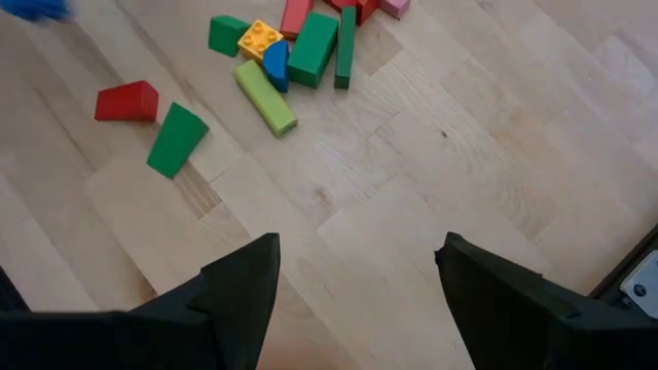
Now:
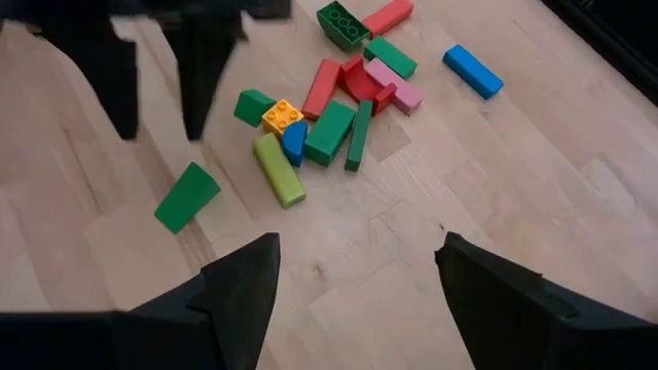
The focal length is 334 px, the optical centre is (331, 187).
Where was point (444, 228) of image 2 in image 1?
[447, 135]
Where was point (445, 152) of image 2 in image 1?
[441, 54]
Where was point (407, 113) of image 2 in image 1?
[396, 16]
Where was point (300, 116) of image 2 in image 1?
[279, 36]
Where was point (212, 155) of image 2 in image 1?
[192, 92]
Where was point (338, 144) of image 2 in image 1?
[324, 61]
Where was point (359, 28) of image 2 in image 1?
out of view
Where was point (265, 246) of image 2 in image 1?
on the gripper
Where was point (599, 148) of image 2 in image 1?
[616, 23]
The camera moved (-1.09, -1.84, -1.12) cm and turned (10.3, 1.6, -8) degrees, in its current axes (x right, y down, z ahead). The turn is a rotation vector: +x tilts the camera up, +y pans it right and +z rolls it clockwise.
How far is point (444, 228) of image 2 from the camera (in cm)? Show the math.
In image 1: (447, 135)
Lens distortion: small
Corrected for the turn = (447, 135) rotated by (-10.3, -1.6, 8) degrees = (438, 211)
Shift in y = 211 - 228 = -17 px
Pixels from centre = 211 - 187 = 24 px
Depth = (focal length * move down - pixels from centre * move ahead) / shift = (334 * (-1.84) - 24 * (-1.12)) / (-17) = (-614.56 - (-26.88)) / (-17) = -587.68 / (-17) = 34.6 cm
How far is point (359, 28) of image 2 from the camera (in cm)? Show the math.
In image 1: out of view, so can't triangulate
Depth: about 39.8 cm
